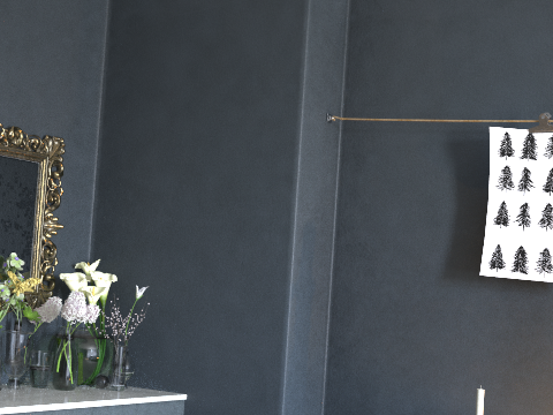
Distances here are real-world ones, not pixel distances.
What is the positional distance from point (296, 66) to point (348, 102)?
0.32 metres

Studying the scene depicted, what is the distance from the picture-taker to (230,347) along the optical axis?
4156mm

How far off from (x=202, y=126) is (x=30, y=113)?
2.37 feet

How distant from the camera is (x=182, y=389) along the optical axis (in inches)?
168

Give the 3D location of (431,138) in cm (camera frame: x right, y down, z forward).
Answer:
(62, -27, 409)

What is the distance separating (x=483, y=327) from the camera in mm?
3870

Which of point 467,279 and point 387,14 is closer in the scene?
point 467,279

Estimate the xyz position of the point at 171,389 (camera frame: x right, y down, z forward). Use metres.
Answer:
(-0.45, 0.77, 4.31)

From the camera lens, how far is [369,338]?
4.14m

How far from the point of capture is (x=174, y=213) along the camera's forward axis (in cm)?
440

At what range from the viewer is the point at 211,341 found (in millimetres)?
4217

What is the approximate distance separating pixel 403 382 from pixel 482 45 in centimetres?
136

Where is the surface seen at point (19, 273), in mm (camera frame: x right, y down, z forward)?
(-1052, 272, 4206)

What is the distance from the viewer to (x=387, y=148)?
4.19 meters

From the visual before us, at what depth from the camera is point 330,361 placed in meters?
4.23

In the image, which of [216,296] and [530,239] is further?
[216,296]

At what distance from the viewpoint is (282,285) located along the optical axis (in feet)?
13.3

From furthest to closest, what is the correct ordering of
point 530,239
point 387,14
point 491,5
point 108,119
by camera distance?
point 108,119 → point 387,14 → point 491,5 → point 530,239

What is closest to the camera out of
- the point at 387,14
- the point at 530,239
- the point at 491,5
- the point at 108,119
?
the point at 530,239

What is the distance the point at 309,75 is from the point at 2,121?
127 centimetres

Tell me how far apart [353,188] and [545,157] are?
87cm

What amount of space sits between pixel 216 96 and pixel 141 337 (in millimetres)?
1087
